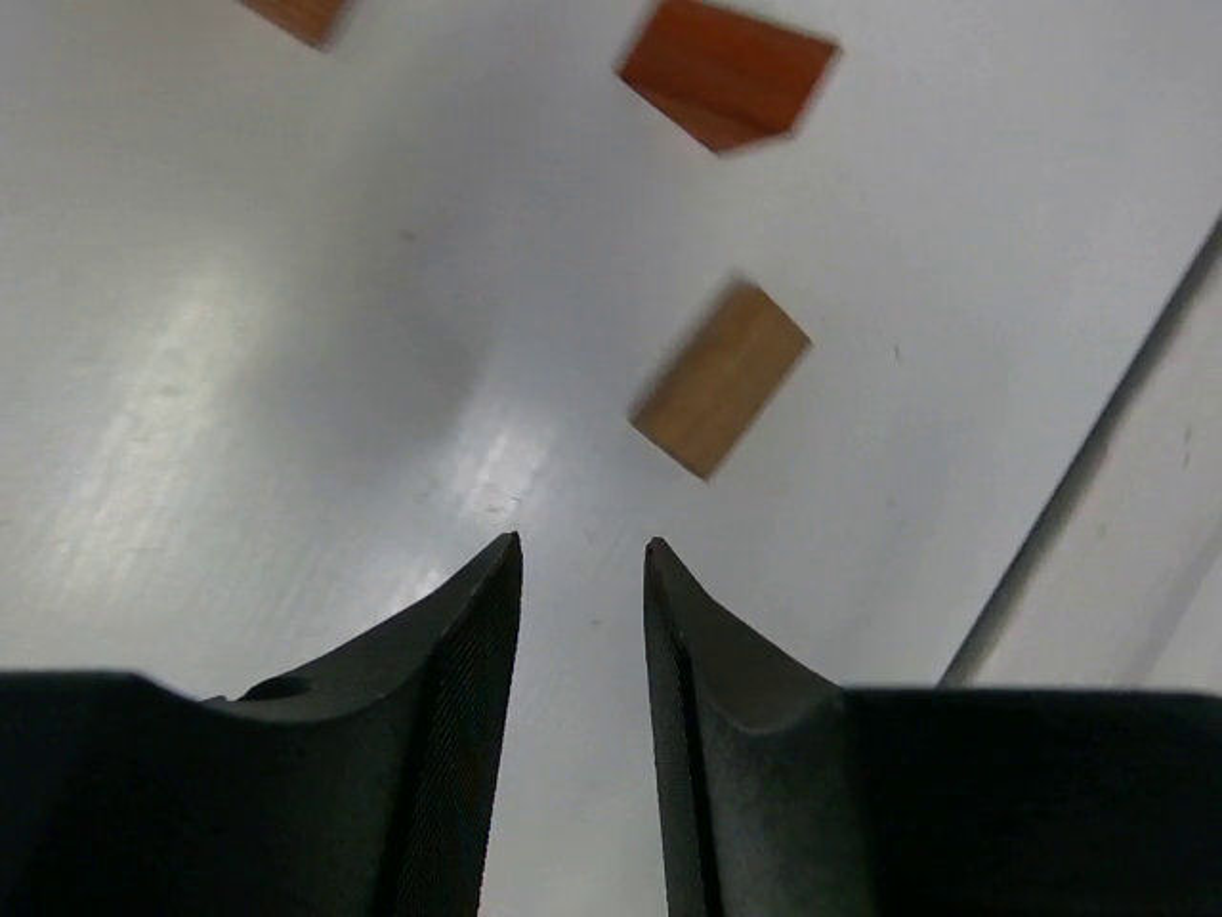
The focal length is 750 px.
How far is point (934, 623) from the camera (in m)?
0.316
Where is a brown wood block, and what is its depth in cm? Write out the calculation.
Position in the image: (732, 367)
Opposite edges: (667, 451), (778, 305)
Apparent size = √((778 - 667)² + (451 - 305)²) = 183 px
Physical size ≈ 5.8 cm
Distance = focal length · physical size / apparent size = 750 · 5.8 / 183 = 23.8 cm
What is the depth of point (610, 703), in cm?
27.3
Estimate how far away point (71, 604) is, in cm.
20.8
